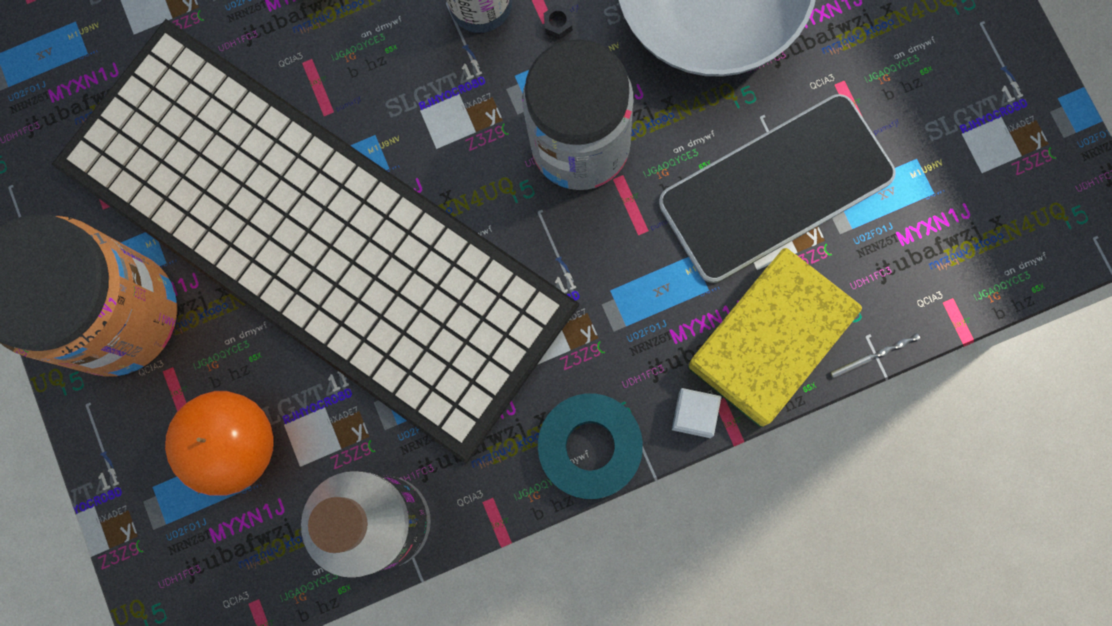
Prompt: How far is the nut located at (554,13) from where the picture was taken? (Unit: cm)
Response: 82.3

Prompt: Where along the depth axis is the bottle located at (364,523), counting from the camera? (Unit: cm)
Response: 63.6

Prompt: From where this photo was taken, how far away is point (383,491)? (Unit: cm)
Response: 67.2

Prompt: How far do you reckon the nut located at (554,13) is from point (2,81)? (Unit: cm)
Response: 39.9

